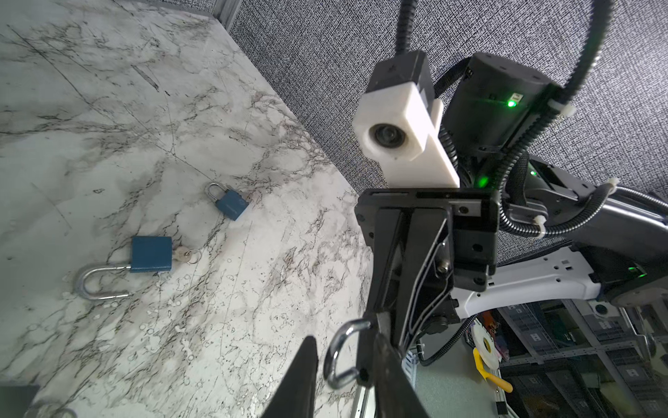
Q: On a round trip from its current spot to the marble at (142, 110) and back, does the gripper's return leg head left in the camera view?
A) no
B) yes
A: A)
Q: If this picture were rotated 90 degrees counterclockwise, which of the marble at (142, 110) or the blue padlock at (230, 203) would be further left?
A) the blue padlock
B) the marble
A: B)
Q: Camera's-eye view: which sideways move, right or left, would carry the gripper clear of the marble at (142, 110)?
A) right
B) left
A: A)
